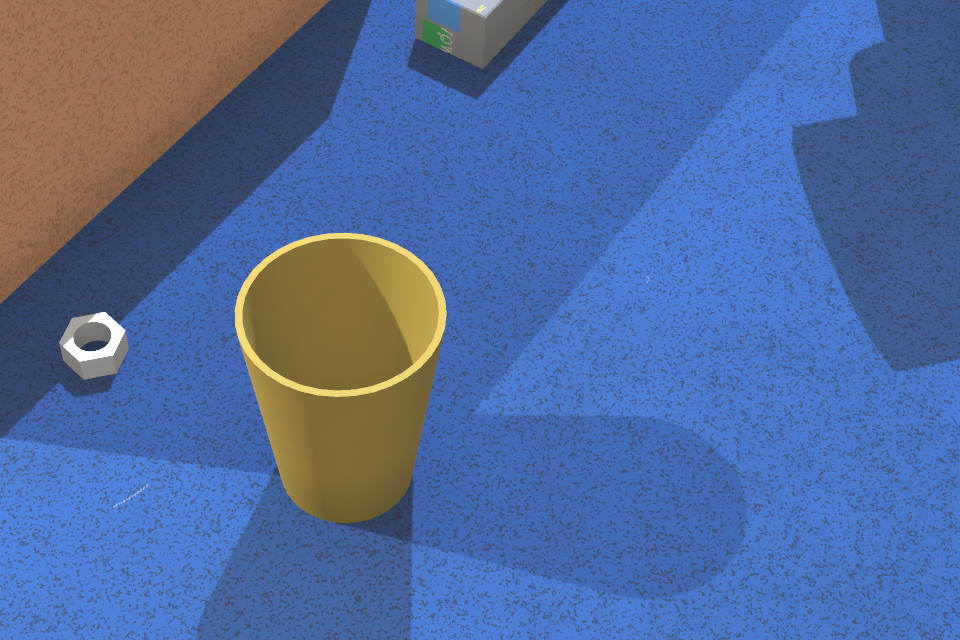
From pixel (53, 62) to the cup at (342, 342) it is 17.7 centimeters.
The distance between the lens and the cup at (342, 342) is 76.4 centimeters.
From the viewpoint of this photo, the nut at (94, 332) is 81.6 centimeters away.
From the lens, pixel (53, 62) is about 78.3 centimeters away.
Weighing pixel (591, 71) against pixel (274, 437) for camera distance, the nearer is pixel (274, 437).
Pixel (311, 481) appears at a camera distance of 73.7 centimeters.
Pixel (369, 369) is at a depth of 77.3 centimeters.
